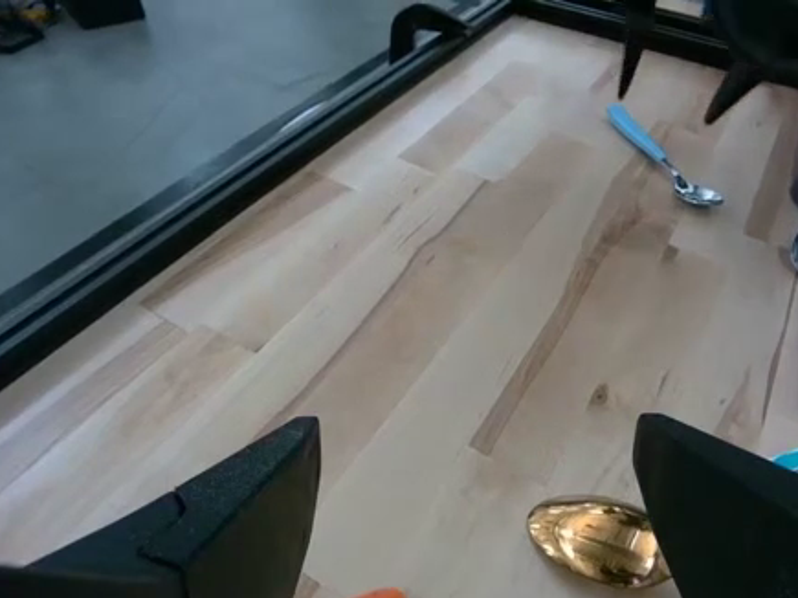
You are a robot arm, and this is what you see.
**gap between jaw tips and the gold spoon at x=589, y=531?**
18.8 cm

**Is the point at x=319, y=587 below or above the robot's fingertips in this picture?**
below

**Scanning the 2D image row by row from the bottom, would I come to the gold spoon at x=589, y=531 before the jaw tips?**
yes

